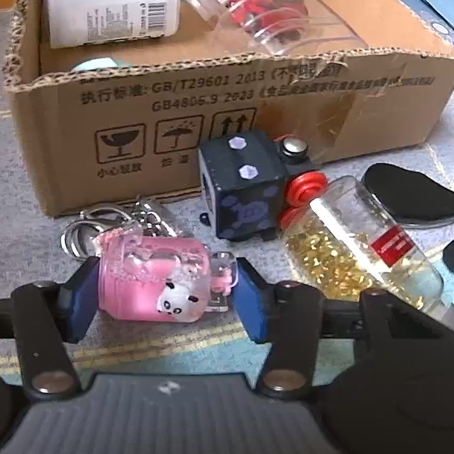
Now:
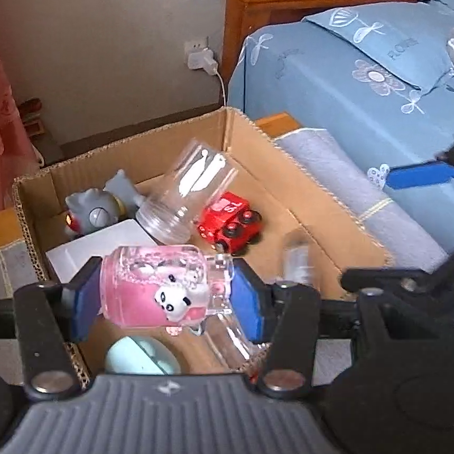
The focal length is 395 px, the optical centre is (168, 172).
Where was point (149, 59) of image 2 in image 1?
out of view
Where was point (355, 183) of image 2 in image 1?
hidden
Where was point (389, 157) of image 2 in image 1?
hidden
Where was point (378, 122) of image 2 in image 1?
hidden
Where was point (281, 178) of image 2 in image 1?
out of view
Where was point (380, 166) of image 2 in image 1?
hidden
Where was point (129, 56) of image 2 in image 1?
out of view
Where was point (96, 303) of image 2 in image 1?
on the gripper
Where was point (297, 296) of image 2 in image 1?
on the gripper
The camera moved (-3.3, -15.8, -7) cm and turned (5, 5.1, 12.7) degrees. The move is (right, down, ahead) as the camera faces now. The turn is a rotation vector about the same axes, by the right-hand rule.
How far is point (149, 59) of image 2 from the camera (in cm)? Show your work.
In image 1: out of view, so can't triangulate
Estimated depth ≈ 121.5 cm
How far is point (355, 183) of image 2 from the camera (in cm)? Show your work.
In image 1: hidden, so can't triangulate
Estimated depth ≈ 45.4 cm
